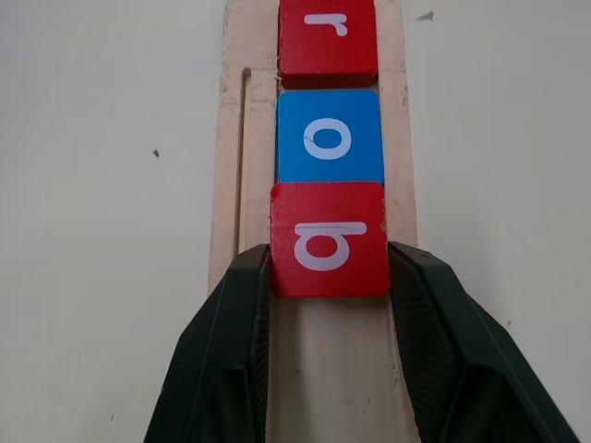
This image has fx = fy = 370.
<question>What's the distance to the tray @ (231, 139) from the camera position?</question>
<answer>110 millimeters</answer>
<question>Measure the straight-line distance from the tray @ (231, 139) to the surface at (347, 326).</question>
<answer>63 millimeters</answer>
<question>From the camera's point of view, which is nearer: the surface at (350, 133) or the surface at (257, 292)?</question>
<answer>the surface at (257, 292)</answer>
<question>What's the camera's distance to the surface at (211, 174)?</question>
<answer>112 millimeters</answer>
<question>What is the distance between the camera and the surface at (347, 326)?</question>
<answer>94 millimeters</answer>
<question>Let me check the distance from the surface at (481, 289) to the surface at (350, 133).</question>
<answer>59 millimeters</answer>
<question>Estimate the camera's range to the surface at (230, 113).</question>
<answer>111 millimeters</answer>
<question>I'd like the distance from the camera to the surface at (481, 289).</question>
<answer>105 millimeters</answer>
